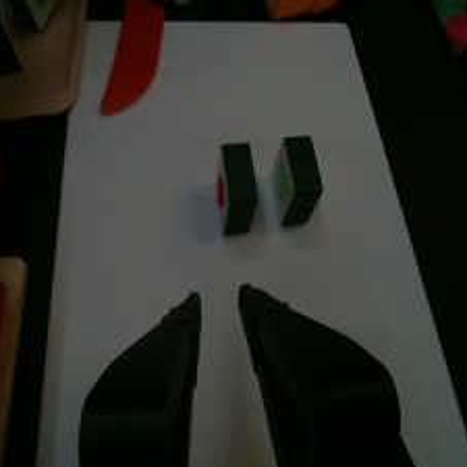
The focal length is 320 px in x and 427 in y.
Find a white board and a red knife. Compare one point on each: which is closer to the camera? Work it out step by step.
White board: pixel (177, 233), depth ≈ 23.5 cm
Red knife: pixel (133, 59), depth ≈ 28.4 cm
Depths: 23.5 < 28.4
Answer: white board
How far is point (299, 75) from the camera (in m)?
0.288
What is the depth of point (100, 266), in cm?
22.5
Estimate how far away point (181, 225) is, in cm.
23.7
